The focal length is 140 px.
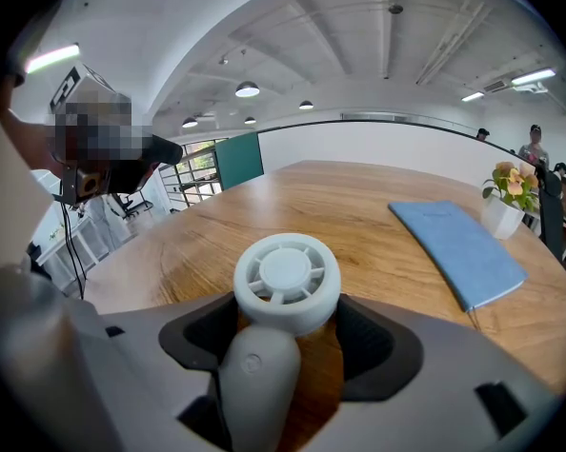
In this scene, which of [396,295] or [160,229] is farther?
[160,229]

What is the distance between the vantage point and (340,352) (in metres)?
0.073

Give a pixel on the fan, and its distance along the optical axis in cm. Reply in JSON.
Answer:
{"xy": [287, 282], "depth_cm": 7.6}

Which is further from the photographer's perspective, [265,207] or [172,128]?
[172,128]

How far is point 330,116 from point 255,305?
6.983m

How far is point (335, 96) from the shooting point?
4.414 m

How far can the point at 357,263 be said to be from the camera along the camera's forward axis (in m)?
0.137

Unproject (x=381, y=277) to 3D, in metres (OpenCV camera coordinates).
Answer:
(0.094, 0.050, 0.117)

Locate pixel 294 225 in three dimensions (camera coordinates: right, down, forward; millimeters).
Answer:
(18, -1, 214)

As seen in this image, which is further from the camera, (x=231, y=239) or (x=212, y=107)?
(x=212, y=107)

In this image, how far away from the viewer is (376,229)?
0.590ft

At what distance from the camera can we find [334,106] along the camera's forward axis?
466.9 centimetres

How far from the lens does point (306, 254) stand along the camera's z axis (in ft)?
0.300

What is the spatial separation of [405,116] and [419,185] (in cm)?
741.4

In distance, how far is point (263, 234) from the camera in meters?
0.201

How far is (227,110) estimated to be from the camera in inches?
196.35

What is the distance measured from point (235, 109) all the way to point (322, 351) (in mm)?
7623

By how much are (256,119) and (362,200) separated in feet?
25.730
